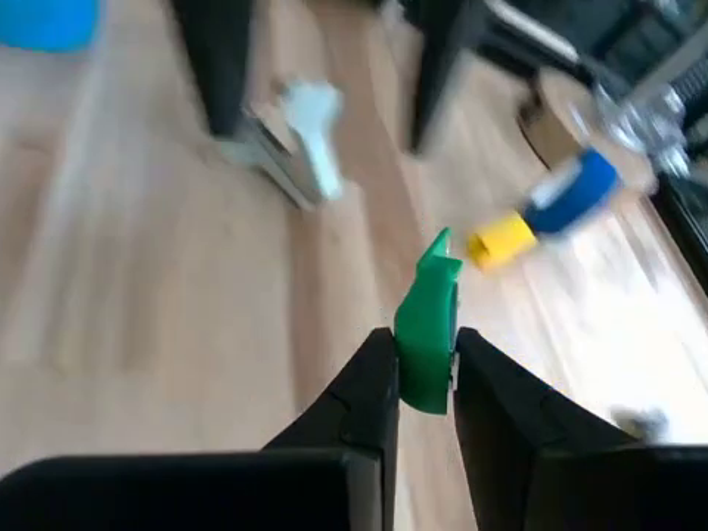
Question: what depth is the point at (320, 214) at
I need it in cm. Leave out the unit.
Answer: 23.3

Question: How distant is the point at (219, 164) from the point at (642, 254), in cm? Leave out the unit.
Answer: 35.5

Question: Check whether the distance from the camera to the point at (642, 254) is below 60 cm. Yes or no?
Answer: yes

